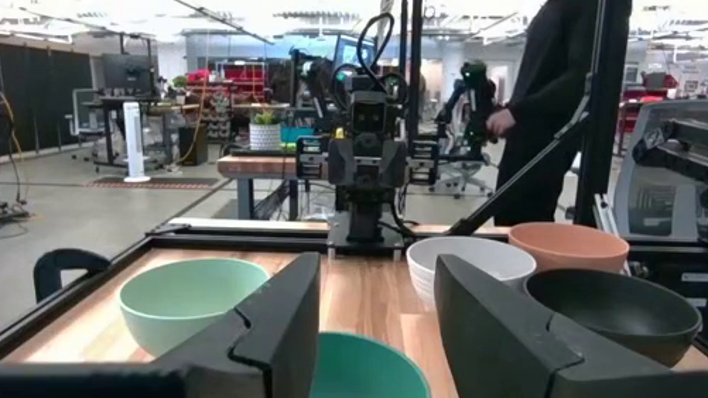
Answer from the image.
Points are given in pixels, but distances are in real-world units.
distance between pixel (20, 98) and pixel (151, 2): 1.77 meters
pixel (462, 21) depth estimate: 4.93 meters
closer: pixel (84, 246) or pixel (410, 287): Pixel (410, 287)
